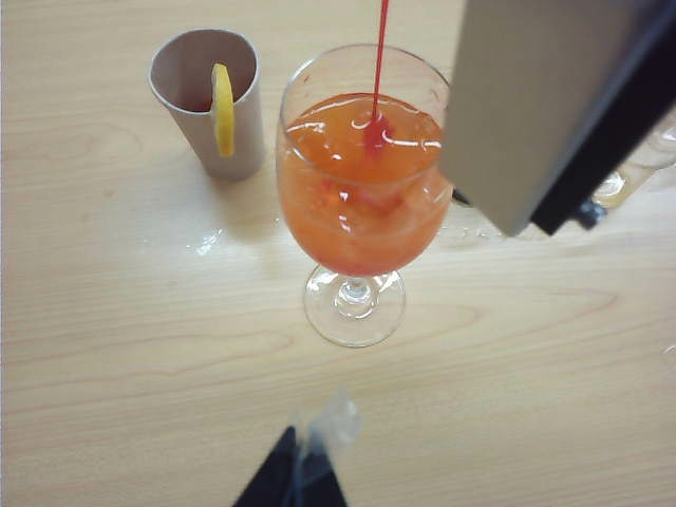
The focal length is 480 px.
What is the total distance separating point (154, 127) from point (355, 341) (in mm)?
251

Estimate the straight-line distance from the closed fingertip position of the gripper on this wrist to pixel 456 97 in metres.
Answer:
0.07

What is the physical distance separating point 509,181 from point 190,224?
329 mm

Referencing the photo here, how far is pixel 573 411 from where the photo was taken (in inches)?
12.56

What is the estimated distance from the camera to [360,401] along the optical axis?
320 mm

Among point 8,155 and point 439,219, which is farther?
point 8,155

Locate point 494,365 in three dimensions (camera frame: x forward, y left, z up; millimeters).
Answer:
(331, -102, -77)

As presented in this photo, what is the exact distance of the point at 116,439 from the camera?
0.31 metres

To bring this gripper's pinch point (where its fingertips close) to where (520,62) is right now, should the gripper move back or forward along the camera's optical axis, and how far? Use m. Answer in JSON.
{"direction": "back", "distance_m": 0.033}

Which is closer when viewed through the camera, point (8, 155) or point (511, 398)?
point (511, 398)

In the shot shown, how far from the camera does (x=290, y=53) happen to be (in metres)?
0.45

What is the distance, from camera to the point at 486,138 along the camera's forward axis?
0.08 meters

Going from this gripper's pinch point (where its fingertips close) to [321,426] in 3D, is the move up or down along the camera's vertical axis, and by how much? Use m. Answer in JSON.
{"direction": "down", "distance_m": 0.074}

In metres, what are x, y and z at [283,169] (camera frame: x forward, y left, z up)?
(0.189, 0.025, 0.034)

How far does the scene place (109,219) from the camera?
373 mm

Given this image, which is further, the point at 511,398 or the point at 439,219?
the point at 511,398

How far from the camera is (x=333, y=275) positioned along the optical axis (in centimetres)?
35.4

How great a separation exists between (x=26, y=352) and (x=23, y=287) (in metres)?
0.05

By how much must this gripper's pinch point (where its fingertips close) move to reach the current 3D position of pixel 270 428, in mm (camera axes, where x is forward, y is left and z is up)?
(217, 40, -75)

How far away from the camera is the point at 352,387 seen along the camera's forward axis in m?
0.32

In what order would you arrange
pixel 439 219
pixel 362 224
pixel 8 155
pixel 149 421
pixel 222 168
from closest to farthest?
pixel 362 224, pixel 439 219, pixel 149 421, pixel 222 168, pixel 8 155

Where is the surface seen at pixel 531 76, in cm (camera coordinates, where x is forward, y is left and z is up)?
(6.2, -2.4, 2.3)

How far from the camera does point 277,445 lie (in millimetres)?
296

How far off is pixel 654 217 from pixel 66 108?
496mm

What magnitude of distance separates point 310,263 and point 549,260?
0.18 metres

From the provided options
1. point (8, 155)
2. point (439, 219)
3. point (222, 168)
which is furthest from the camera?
point (8, 155)

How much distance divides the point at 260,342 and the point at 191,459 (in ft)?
0.27
